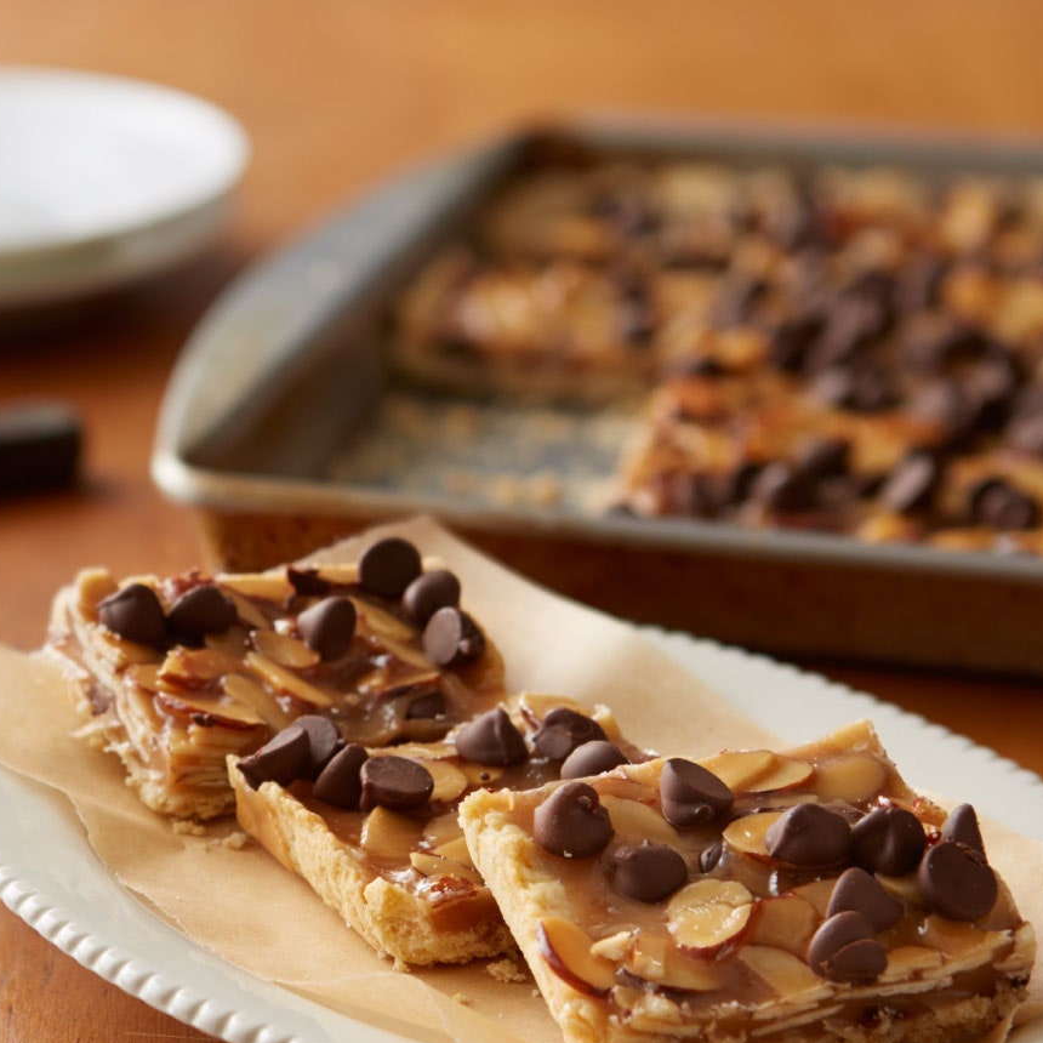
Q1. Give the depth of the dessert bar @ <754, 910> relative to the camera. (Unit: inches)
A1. 16.7 in

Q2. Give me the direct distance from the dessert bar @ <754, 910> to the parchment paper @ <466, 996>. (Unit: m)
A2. 0.046 m

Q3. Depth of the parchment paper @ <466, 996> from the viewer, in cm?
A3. 44.3 cm

